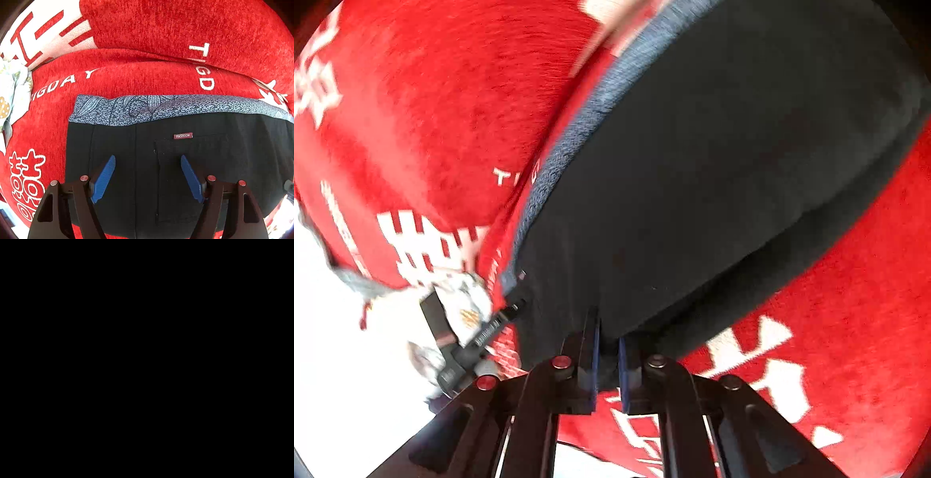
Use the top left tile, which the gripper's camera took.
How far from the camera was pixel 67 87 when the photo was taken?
0.165 meters

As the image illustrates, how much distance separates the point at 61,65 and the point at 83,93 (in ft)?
0.383

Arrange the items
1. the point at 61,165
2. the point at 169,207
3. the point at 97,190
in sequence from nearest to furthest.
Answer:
1. the point at 97,190
2. the point at 169,207
3. the point at 61,165

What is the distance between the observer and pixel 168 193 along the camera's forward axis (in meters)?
0.109

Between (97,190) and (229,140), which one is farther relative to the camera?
(229,140)

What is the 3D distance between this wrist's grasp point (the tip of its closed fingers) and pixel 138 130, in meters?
0.030

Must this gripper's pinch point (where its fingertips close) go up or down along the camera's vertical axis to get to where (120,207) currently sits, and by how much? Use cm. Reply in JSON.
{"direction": "down", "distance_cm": 6.5}

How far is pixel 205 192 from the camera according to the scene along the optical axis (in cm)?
6.1

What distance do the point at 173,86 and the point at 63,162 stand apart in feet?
0.686

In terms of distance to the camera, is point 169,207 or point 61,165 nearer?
point 169,207

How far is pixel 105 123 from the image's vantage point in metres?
0.143

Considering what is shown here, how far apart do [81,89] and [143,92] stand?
10.8 centimetres

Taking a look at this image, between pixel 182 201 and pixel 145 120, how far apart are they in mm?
108

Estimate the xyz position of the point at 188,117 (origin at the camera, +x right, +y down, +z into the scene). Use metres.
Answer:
(0.050, -0.009, 0.133)

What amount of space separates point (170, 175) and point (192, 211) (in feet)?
0.184

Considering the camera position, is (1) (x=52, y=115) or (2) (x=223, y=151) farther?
(1) (x=52, y=115)

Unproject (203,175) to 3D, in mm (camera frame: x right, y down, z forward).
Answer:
(44, 40, 75)

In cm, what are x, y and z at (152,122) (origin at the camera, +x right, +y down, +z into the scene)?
(0.6, -0.3, 13.7)

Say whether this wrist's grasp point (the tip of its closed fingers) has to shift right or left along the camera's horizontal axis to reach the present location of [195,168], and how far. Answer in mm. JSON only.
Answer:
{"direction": "right", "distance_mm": 41}

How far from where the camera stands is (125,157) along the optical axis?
5.04 inches

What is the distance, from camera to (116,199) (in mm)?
111

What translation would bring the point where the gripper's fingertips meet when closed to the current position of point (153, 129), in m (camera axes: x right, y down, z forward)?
(0.007, -0.029, 0.005)

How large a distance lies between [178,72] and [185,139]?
0.105 m

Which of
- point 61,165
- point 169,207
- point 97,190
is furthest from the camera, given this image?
point 61,165

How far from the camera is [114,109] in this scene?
5.75 inches

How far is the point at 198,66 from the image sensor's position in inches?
6.42

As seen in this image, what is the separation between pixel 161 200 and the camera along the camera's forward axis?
4.20 inches
